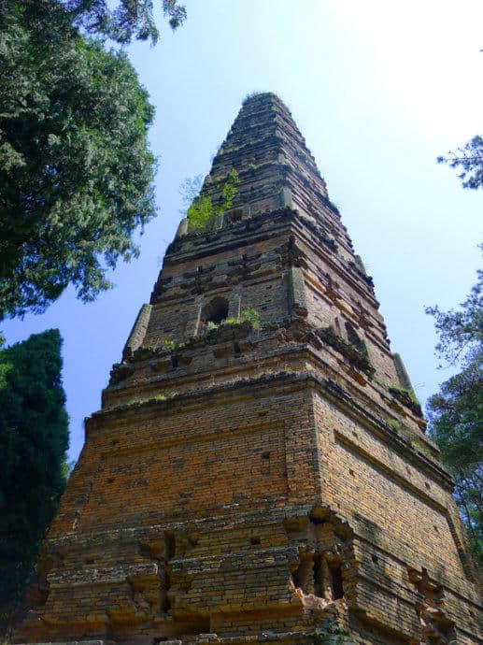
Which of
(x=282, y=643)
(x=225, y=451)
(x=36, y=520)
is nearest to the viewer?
(x=282, y=643)

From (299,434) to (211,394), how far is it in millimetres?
1954

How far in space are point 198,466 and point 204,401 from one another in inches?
53.4

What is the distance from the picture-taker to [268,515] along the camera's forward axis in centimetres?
707

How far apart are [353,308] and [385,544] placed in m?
7.45

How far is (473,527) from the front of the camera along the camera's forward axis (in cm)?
1772

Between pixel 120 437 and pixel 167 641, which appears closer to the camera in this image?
pixel 167 641

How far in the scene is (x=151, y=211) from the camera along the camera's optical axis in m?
11.8

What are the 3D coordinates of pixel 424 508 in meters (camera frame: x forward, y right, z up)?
(9.71, 3.28, -3.33)

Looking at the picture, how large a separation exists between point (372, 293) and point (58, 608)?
12133mm

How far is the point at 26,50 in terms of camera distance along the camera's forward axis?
8453 millimetres

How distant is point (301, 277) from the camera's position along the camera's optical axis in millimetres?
12211

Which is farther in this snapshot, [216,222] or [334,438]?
[216,222]

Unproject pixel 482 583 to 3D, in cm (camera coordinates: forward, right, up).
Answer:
(946, 421, -456)

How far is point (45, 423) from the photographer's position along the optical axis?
581 inches

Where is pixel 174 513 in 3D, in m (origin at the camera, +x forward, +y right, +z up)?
(7.78, -0.97, -2.74)

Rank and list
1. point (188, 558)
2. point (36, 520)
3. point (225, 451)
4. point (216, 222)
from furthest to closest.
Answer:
point (216, 222) > point (36, 520) > point (225, 451) > point (188, 558)

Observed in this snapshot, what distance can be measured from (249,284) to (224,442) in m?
4.98

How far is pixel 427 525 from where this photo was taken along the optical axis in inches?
367

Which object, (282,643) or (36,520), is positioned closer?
(282,643)

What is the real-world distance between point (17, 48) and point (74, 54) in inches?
48.1

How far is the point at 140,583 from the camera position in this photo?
277 inches

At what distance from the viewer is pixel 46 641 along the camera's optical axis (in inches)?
271
